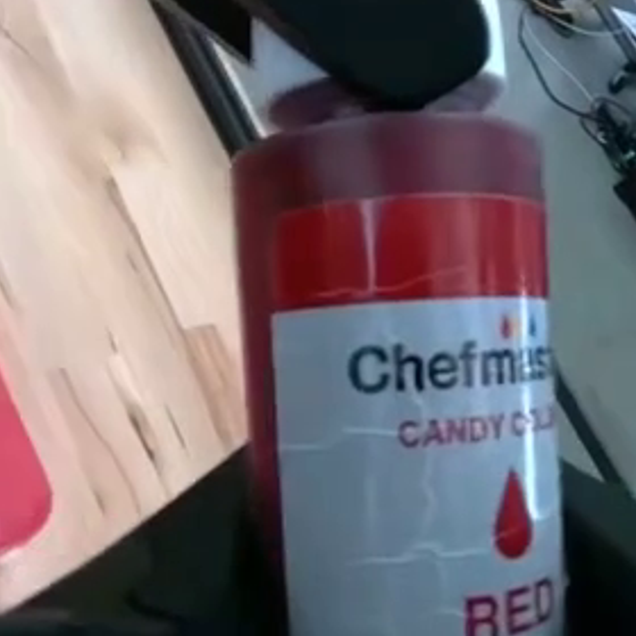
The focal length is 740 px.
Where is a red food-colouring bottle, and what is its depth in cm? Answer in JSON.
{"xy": [391, 201], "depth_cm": 7.0}
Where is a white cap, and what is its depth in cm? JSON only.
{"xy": [300, 94], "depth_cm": 8.0}
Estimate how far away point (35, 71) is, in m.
0.484
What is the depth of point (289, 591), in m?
0.075
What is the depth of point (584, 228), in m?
2.513
